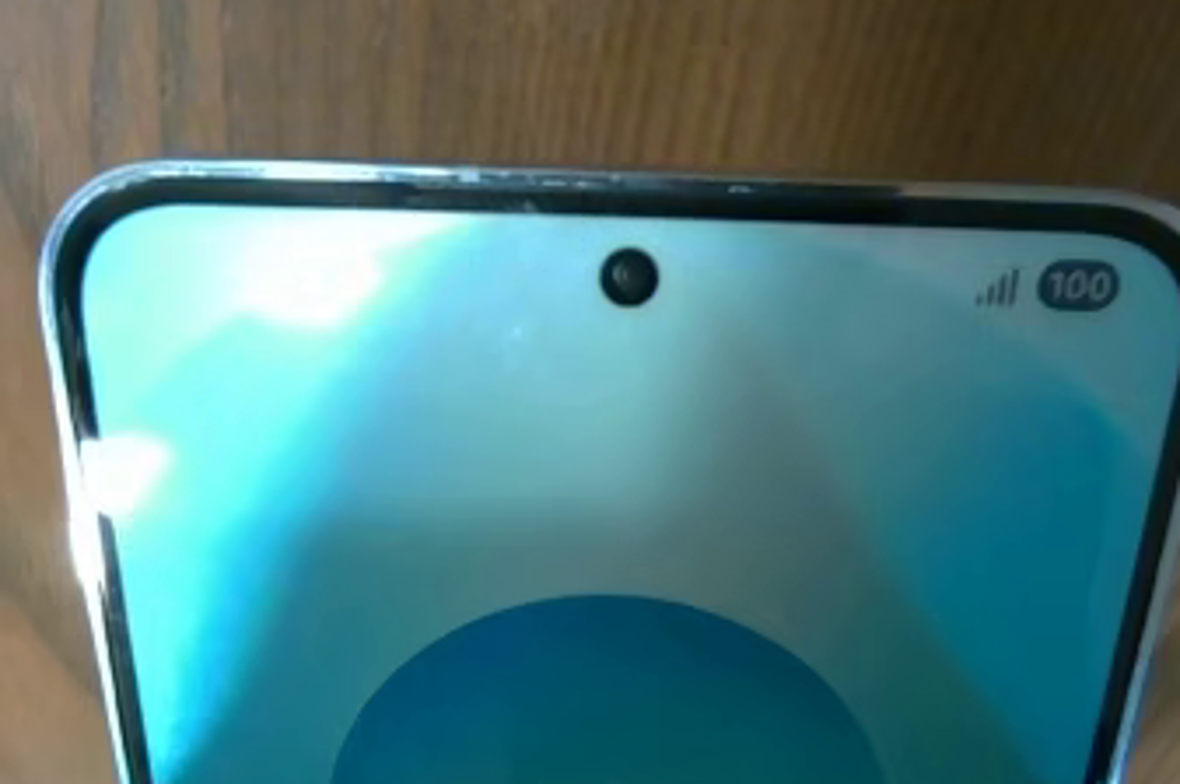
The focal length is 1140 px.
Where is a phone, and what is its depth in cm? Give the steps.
Position in the image: (625, 488)
Endpoints: (103, 677), (1139, 677)
Apparent size = 1139 - 103 = 1036 px
Real size ≈ 7.1 cm
Distance from the camera = focal length × real size / apparent size = 1140 × 7.1 / 1036 = 7.8 cm
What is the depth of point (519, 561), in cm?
7.5
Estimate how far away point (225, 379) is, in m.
0.070
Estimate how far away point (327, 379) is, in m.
0.070
